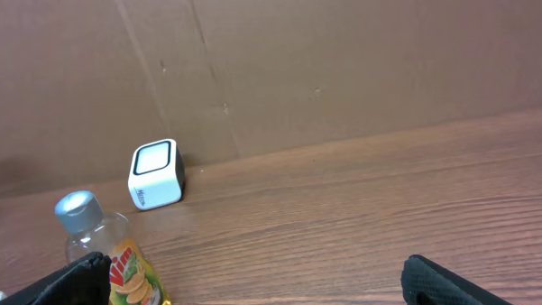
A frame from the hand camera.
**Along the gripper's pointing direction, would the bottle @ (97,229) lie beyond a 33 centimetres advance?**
No

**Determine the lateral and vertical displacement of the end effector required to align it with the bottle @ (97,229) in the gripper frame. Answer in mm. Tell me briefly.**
It's 146 millimetres to the left and 90 millimetres down.

